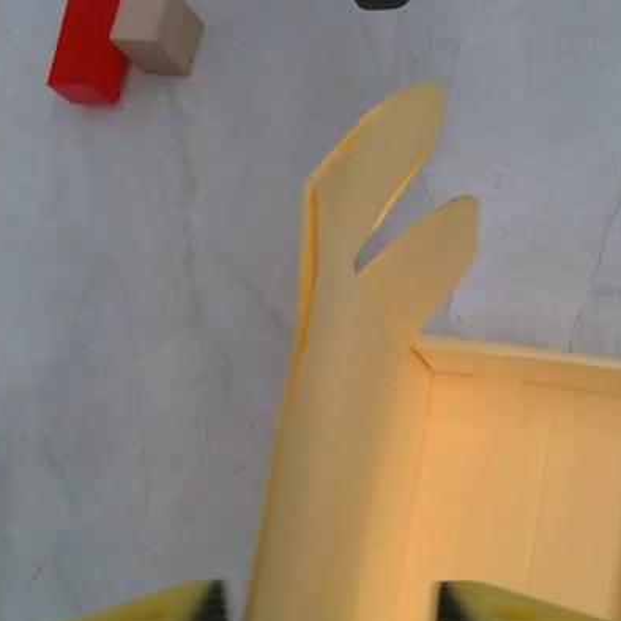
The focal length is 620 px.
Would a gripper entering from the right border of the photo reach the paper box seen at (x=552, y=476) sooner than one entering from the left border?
Yes.
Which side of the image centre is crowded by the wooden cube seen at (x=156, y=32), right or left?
Left.
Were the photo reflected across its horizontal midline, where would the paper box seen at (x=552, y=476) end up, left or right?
Right.
